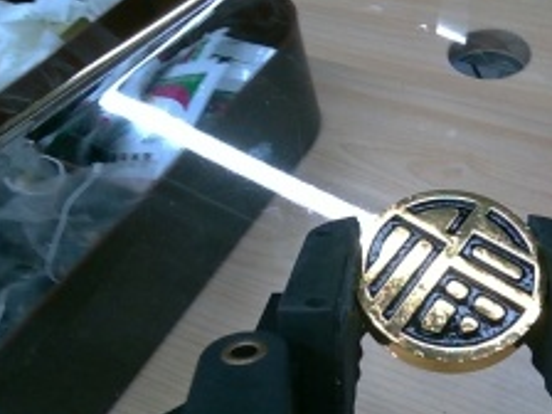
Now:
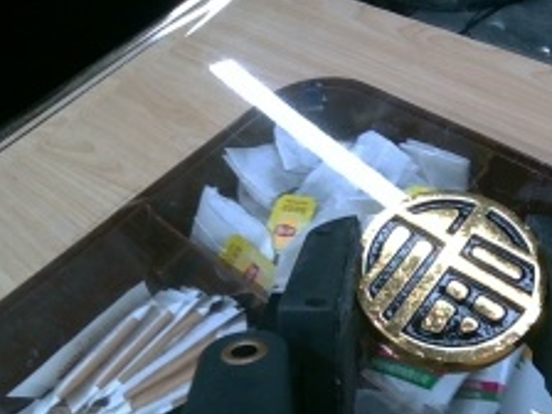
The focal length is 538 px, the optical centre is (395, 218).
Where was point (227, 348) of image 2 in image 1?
on the gripper
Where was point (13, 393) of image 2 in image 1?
out of view
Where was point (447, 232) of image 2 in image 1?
moved
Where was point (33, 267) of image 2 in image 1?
out of view
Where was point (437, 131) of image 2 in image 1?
out of view
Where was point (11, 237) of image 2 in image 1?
out of view
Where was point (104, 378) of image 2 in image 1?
out of view
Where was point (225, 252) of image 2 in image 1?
out of view
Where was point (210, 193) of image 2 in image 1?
out of view
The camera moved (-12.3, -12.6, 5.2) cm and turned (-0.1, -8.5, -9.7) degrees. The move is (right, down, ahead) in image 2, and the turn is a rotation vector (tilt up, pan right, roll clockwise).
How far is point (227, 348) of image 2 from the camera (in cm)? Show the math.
Match in image 1: it moves with the camera, so can't triangulate
Estimated depth ≈ 6.8 cm
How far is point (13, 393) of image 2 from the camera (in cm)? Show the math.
Match in image 1: out of view, so can't triangulate
Estimated depth ≈ 22.7 cm
